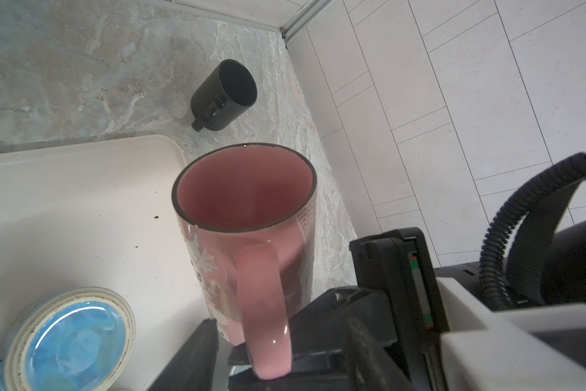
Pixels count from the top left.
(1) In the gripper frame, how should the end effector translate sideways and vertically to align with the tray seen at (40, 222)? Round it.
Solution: Left 27 cm / down 8 cm
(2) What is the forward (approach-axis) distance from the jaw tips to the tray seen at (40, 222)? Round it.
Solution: Approx. 19 cm
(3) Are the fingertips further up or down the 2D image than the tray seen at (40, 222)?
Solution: Down
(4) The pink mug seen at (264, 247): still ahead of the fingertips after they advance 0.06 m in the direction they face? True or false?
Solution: False
